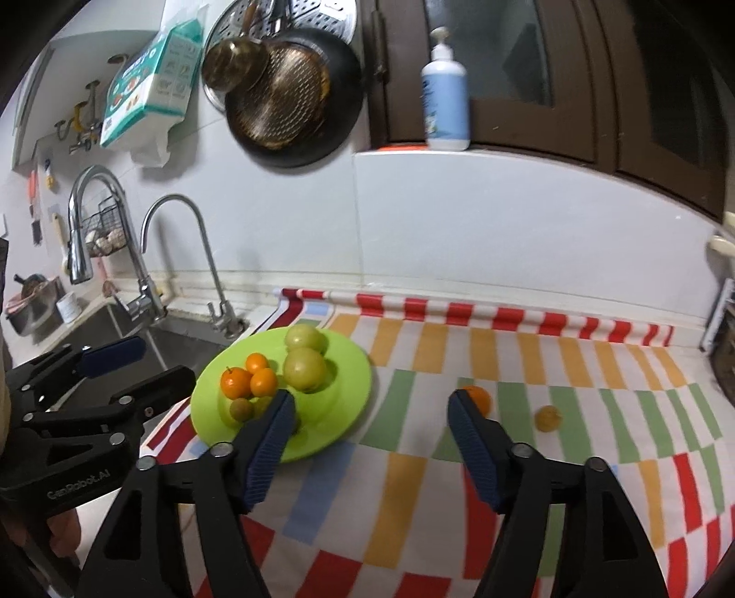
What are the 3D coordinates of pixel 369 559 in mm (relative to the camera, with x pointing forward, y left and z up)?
(156, 2, -184)

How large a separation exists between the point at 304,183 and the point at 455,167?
0.717 ft

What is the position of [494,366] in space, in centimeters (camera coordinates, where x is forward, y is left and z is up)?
(33.1, -15.6, -6.3)

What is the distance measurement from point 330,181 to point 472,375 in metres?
0.325

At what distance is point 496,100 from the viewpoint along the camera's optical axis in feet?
0.974

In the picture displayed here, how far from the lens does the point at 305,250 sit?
1.467ft

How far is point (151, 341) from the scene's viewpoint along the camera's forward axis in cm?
46.3

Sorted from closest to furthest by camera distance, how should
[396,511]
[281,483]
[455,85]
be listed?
[396,511] → [281,483] → [455,85]

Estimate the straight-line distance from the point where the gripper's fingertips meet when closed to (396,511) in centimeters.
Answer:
13.9

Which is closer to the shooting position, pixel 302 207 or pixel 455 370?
pixel 455 370

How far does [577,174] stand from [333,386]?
41.4 centimetres

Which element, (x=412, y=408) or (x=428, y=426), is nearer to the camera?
(x=428, y=426)

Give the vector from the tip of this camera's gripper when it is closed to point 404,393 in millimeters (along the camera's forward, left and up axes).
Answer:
(179, -36, -49)

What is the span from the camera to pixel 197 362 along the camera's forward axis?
0.402 meters

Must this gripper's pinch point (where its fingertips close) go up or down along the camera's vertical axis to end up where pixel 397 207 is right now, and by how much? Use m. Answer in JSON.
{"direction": "up", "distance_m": 0.186}

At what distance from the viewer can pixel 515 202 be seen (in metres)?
0.316

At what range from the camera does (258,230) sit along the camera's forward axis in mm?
449

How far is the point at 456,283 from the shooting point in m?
0.404

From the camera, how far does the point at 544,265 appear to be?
1.137 feet

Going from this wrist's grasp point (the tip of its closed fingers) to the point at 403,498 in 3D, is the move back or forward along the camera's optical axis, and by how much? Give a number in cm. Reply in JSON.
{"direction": "forward", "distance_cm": 7.3}

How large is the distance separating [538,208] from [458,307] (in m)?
0.181

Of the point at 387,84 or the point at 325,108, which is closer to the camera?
the point at 325,108

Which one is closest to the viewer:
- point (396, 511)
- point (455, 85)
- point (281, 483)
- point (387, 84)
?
point (396, 511)

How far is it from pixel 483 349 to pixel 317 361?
0.218 metres

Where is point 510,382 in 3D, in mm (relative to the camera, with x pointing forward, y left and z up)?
(305, -167, -78)

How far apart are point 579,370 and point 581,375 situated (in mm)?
10

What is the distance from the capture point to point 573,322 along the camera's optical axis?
0.345m
